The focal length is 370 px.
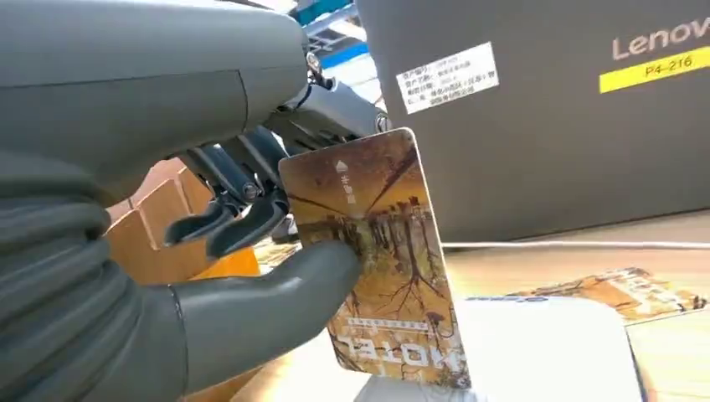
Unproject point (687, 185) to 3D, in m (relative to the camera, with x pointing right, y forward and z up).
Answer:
(0.247, 0.266, 0.013)

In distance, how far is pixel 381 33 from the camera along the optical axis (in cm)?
25.4

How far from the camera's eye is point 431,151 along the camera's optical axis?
0.288m

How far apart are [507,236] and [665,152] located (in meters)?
0.124

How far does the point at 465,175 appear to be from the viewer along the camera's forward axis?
0.957ft

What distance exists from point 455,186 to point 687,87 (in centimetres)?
16.2

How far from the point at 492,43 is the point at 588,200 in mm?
144

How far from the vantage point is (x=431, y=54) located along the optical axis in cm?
25.4

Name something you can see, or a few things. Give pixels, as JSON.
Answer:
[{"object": "card", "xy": [378, 259]}]

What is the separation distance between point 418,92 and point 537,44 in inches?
3.30

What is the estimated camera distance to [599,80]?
244 millimetres

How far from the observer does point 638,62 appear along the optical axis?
9.26 inches

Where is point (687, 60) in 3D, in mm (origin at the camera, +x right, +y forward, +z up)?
(213, 231, 91)

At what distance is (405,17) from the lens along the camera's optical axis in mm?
246

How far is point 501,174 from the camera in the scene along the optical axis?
0.286 meters
